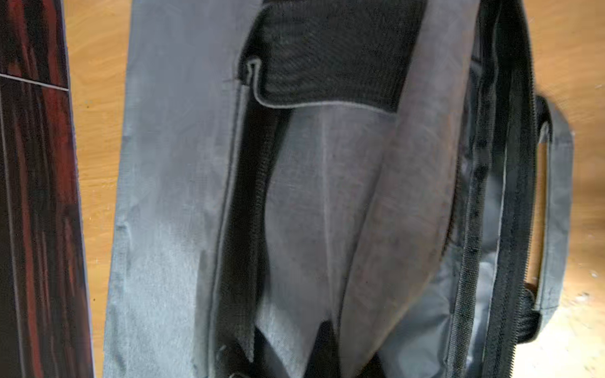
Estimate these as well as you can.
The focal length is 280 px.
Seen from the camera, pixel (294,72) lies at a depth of 91 mm.
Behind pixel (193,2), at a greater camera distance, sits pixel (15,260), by 296 mm.
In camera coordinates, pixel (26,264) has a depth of 460 mm.
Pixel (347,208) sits 85 mm from the camera.
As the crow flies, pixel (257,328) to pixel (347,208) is 68 mm.
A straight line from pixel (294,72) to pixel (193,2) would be 107 mm long.
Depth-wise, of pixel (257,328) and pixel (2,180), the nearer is pixel (257,328).
